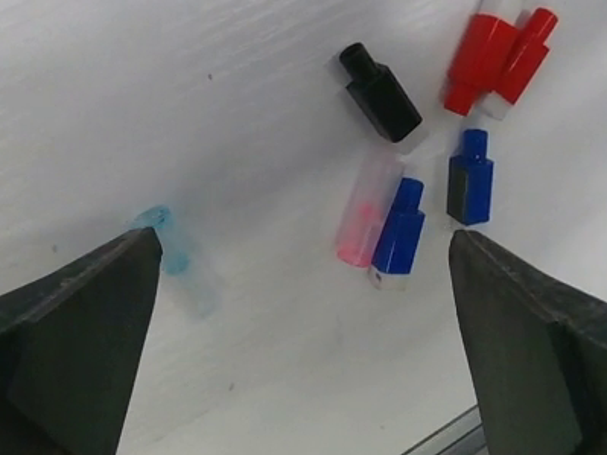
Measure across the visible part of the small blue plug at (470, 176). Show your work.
Real span ≈ 1.5 cm
Opposite edges: (450, 175), (492, 178)
Span in the image = √((492 − 450)² + (178 − 175)²) = 42 px
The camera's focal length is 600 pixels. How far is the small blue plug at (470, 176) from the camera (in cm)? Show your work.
Distance = focal length × real span ÷ span in the image = 600 × 1.5 ÷ 42 = 21.4 cm
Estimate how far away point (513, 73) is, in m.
0.204
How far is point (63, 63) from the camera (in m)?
0.161
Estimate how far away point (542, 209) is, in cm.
24.2
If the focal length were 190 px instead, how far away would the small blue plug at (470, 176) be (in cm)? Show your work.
Distance = focal length × real span ÷ span in the image = 190 × 1.5 ÷ 42 = 6.8 cm
